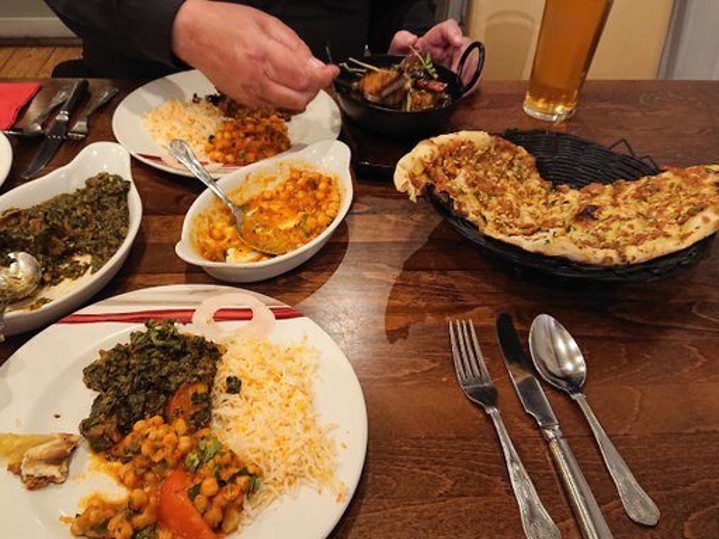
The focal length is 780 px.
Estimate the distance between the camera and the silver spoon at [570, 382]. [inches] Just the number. 23.3
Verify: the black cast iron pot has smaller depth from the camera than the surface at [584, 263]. nope
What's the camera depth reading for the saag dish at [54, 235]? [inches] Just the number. 27.7
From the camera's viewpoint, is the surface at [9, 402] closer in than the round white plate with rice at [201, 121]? yep
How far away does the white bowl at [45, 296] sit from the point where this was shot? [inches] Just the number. 26.2
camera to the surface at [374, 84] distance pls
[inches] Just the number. 32.6
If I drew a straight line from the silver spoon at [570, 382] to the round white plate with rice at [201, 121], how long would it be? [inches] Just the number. 19.6
